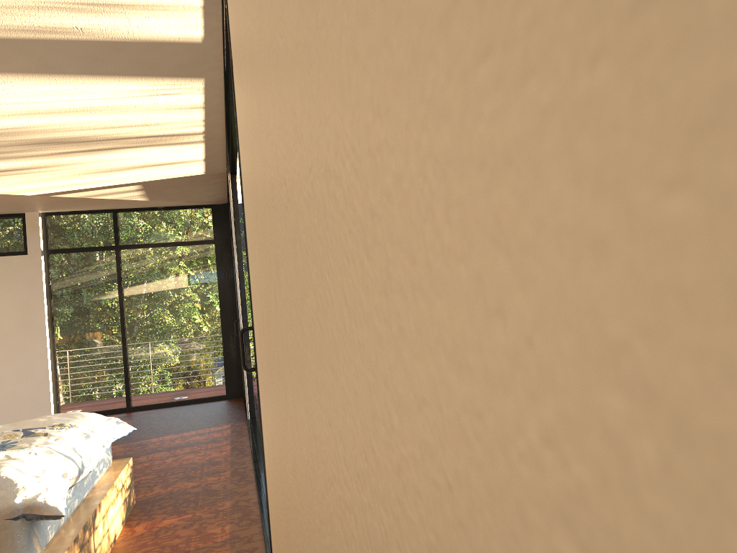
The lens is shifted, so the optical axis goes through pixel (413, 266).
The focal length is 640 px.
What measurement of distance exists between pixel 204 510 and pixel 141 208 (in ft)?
17.6

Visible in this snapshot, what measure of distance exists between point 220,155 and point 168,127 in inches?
45.4

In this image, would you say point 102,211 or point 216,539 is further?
point 102,211

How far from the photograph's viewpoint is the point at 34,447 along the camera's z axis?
2.58 m

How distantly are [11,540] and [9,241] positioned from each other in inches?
255

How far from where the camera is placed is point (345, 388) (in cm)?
29

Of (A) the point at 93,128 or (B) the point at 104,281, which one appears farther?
(B) the point at 104,281

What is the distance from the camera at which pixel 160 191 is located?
654cm

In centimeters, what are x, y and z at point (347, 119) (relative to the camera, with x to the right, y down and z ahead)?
(-2, -5, 24)

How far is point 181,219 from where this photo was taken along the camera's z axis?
317 inches

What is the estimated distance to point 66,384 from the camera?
7.54 metres

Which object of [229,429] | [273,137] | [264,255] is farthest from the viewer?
[229,429]

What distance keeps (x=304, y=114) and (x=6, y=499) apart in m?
2.36

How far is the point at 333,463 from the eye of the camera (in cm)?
35

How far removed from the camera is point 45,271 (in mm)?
7570

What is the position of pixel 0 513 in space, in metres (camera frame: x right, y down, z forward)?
(-1.36, 0.81, 2.10)

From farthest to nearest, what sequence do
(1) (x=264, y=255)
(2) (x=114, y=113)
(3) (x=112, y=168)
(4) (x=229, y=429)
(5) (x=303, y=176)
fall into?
1. (4) (x=229, y=429)
2. (3) (x=112, y=168)
3. (2) (x=114, y=113)
4. (1) (x=264, y=255)
5. (5) (x=303, y=176)

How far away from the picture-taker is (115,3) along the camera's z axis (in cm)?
271

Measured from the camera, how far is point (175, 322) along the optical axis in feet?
26.0

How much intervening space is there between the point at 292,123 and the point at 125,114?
13.6 feet

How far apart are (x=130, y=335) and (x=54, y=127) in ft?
14.2

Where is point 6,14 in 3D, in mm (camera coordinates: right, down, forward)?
(-1648, -1025, 2578)

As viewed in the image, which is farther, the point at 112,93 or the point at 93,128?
the point at 93,128
